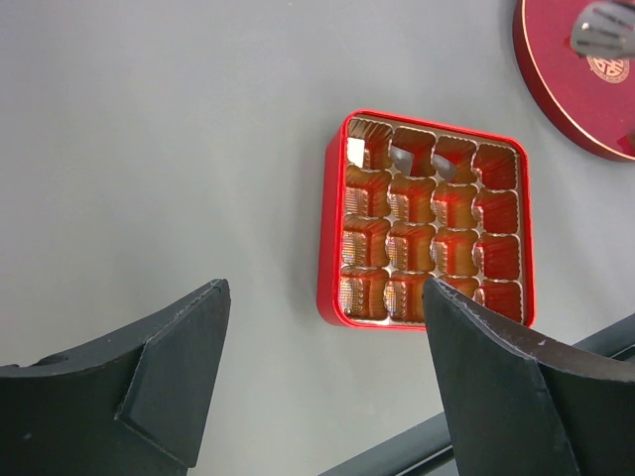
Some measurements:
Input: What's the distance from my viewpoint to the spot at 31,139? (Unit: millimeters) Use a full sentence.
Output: The spot at 31,139 sits 311 mm from the camera.
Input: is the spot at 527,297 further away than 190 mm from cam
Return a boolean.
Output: true
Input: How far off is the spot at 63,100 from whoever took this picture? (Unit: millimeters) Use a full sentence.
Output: Relative to the camera, the spot at 63,100 sits at a depth of 323 mm.
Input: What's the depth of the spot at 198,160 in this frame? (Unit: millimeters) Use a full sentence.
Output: The camera is separated from the spot at 198,160 by 343 mm.
